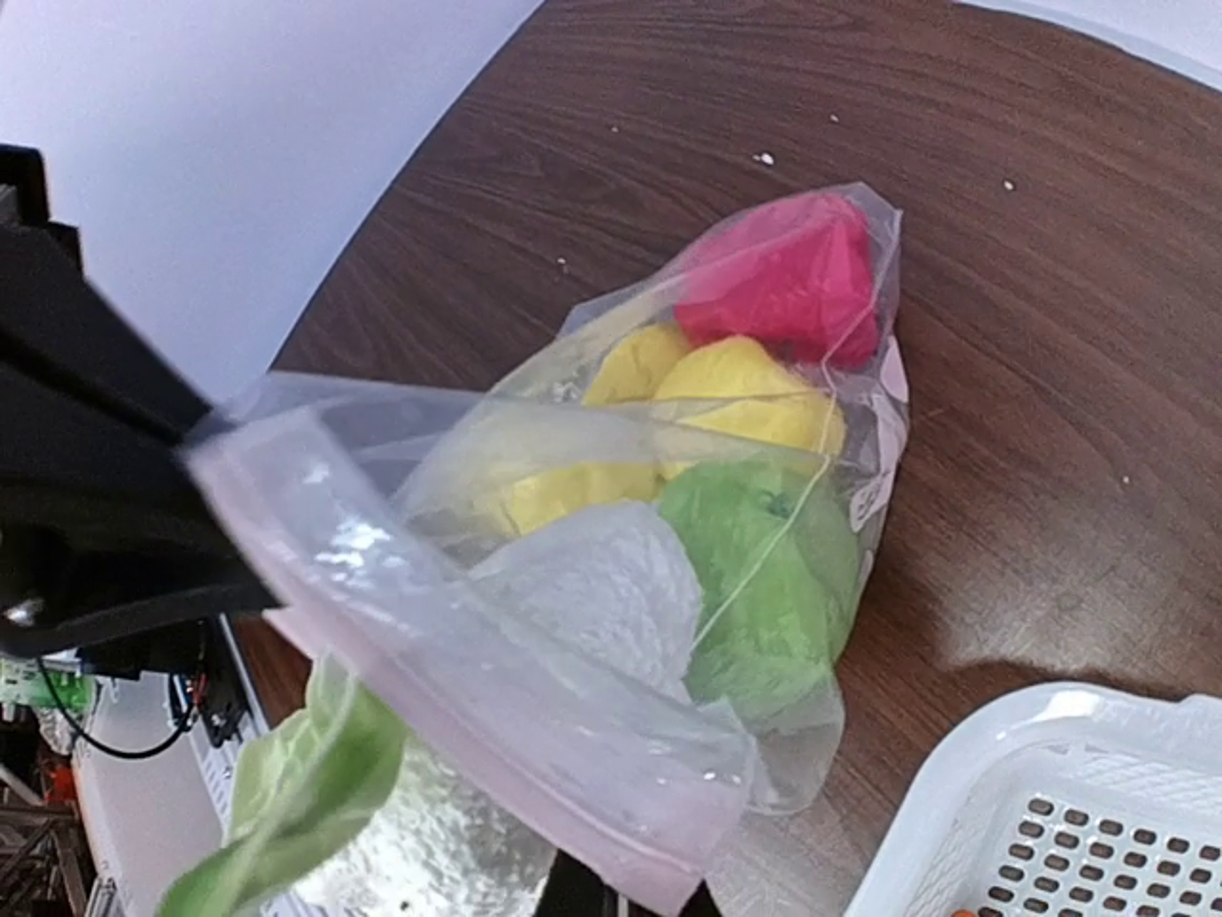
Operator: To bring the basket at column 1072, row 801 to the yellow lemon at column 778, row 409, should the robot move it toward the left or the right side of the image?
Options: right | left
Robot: left
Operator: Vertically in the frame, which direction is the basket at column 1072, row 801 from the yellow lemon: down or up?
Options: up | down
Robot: down
